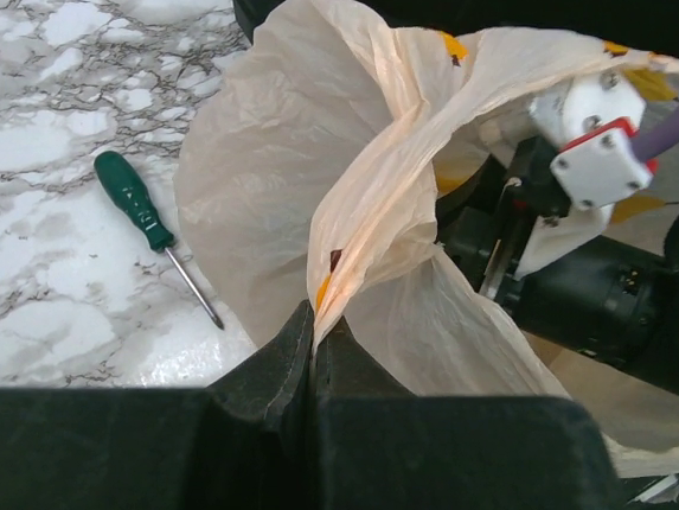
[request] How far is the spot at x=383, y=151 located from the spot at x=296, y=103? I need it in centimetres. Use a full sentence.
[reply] A straight line from the spot at x=383, y=151 to the spot at x=296, y=103 would be 7.7 cm long.
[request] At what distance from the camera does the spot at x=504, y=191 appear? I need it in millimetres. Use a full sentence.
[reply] The range from the camera to the spot at x=504, y=191 is 184 mm.
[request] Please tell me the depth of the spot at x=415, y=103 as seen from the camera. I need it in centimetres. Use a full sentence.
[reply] The distance from the camera to the spot at x=415, y=103 is 16.0 cm.
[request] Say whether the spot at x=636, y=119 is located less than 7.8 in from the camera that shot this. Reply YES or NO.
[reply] YES.
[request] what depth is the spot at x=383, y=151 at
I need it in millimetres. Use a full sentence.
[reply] Seen from the camera, the spot at x=383, y=151 lies at a depth of 145 mm.
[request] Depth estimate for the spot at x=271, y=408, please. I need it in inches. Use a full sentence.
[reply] The spot at x=271, y=408 sits 2.7 in from the camera.
